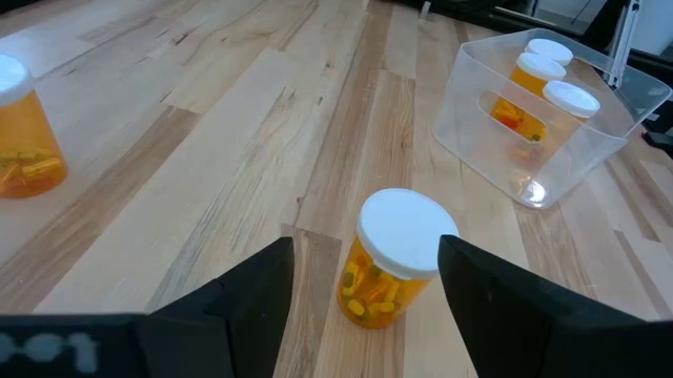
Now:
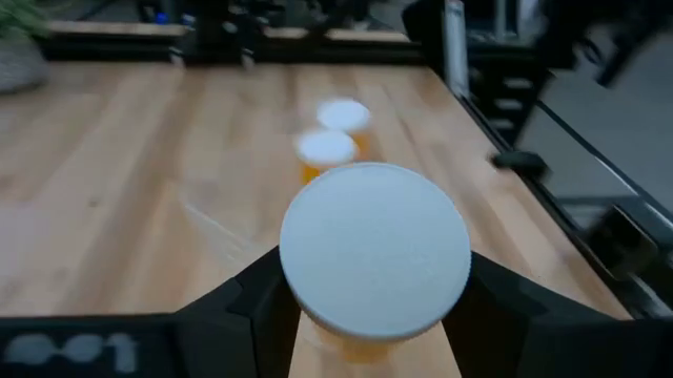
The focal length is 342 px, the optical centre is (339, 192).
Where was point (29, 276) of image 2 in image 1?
[301, 95]
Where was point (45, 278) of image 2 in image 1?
[311, 100]
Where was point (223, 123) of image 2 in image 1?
[412, 44]
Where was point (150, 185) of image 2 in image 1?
[367, 68]
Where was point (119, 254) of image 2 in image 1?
[357, 102]
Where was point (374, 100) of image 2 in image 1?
hidden
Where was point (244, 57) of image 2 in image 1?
[424, 0]
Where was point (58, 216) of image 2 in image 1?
[307, 67]
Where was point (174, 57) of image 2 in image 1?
out of view
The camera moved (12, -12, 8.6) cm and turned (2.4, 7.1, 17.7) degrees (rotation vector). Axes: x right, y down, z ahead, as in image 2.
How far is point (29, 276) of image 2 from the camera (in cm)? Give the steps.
In image 1: (301, 95)
Lens distortion: small
Corrected for the turn = (301, 95) rotated by (-2.4, -7.1, -17.7) degrees = (232, 131)
Disparity in x = 232 − 29 = 203 px
Pixels from centre = 232 − 339 = -107 px
Depth = (focal length × move right − pixels from centre × move ahead) ÷ disparity = (342 × 12 − (-107) × 8.6) ÷ 203 = (4104 − (-920.2)) ÷ 203 = 5024.2 ÷ 203 = 24.7 cm
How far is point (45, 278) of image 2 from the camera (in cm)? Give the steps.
In image 1: (311, 100)
Lens distortion: small
Corrected for the turn = (311, 100) rotated by (-2.4, -7.1, -17.7) degrees = (244, 133)
Disparity in x = 244 − 45 = 199 px
Pixels from centre = 244 − 339 = -95 px
Depth = (focal length × move right − pixels from centre × move ahead) ÷ disparity = (342 × 12 − (-95) × 8.6) ÷ 199 = (4104 − (-817)) ÷ 199 = 4921 ÷ 199 = 24.7 cm
